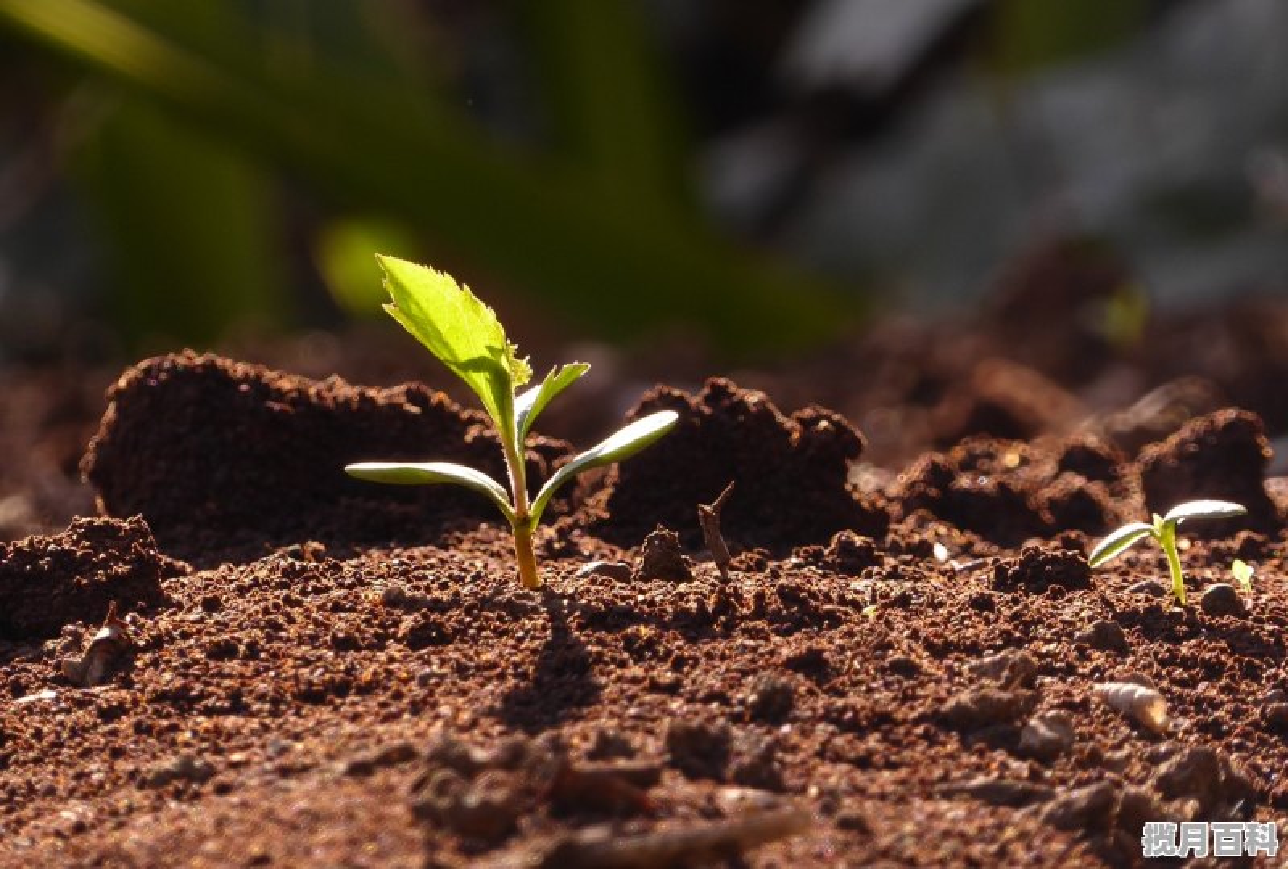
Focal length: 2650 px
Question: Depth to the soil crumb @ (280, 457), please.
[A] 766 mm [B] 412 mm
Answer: B

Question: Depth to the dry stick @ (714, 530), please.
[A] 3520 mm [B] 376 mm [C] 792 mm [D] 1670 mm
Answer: B

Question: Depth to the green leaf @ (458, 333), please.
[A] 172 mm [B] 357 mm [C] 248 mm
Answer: B

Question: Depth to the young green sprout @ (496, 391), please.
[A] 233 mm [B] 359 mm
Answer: B

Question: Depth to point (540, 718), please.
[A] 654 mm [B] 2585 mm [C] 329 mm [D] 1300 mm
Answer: C

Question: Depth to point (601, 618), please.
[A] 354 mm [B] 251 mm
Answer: A

